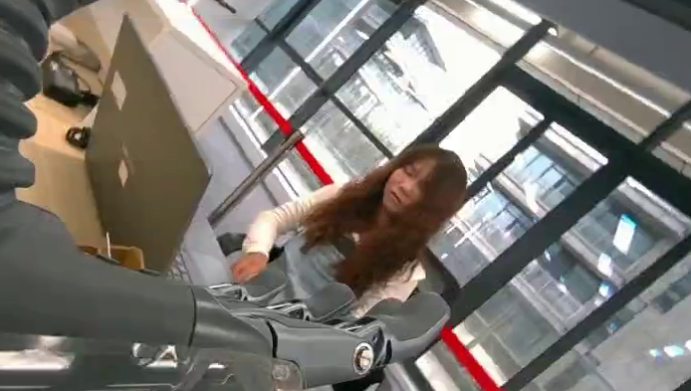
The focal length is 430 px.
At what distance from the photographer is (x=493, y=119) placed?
254.8 cm

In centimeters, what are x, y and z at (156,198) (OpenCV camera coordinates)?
(-20.0, 0.3, 44.9)

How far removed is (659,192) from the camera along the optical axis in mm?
2194

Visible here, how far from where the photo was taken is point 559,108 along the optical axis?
2419mm

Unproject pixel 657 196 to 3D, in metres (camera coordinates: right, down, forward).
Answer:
(1.565, 0.005, 2.200)

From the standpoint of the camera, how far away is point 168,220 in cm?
42.2

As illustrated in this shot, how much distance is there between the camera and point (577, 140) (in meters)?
2.374

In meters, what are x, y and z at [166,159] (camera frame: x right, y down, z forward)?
(-0.187, -0.037, 0.443)

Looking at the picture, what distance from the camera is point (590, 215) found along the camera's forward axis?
229.0cm

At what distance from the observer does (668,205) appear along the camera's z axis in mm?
2180

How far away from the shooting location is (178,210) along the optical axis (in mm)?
409

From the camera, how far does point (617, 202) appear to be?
7.406 ft
